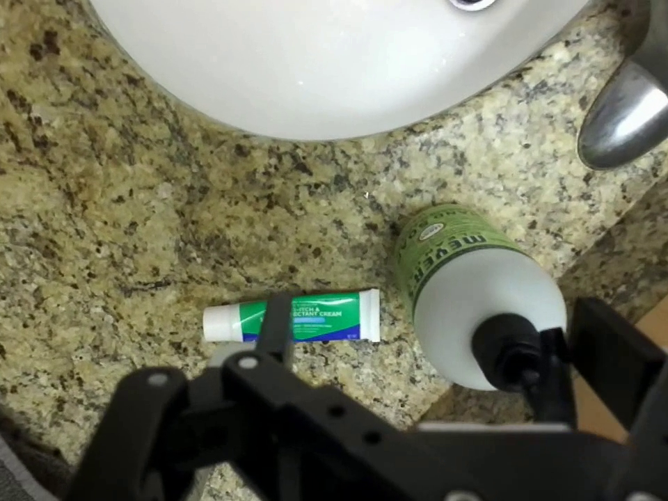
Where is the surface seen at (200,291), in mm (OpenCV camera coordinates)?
(-90, 27, 344)

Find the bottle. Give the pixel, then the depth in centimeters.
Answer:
(485,299), 20.3 centimeters

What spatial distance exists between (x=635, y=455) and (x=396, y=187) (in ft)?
0.836

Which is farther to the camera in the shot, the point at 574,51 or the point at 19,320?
the point at 19,320

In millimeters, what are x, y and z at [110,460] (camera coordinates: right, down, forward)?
(-37, 35, 85)

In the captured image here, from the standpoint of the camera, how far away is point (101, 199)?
0.326 m

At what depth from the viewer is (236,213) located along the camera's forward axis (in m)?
0.328

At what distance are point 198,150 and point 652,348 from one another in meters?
0.265

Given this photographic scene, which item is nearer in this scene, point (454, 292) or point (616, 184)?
point (454, 292)

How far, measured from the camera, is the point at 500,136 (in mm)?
313

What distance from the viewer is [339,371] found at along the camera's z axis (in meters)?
0.364

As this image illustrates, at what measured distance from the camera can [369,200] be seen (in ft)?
1.068

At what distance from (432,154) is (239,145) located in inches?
4.69

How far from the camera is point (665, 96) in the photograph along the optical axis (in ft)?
0.949

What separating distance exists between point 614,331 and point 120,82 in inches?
11.44

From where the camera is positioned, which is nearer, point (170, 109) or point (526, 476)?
point (526, 476)

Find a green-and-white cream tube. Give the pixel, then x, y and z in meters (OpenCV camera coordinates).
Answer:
(329, 317), at (-0.003, 0.044, 0.337)

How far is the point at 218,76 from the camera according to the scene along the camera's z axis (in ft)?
1.016

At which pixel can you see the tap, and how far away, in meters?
(632,115), 0.300 meters

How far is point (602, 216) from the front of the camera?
0.328m
